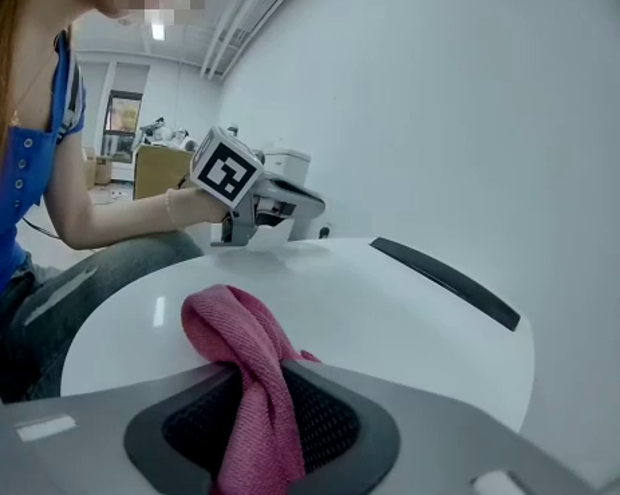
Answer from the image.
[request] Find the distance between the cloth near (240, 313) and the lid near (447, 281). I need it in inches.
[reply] Approx. 13.1 inches.
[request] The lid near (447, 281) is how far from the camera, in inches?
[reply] Approx. 12.1 inches.
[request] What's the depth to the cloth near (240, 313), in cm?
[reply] Approx. 9.6 centimetres.
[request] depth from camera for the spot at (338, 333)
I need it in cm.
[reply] Approx. 16.5 centimetres.
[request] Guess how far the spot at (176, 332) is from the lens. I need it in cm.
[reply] Approx. 11.6 centimetres.
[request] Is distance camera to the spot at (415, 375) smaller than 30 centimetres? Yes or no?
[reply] Yes.
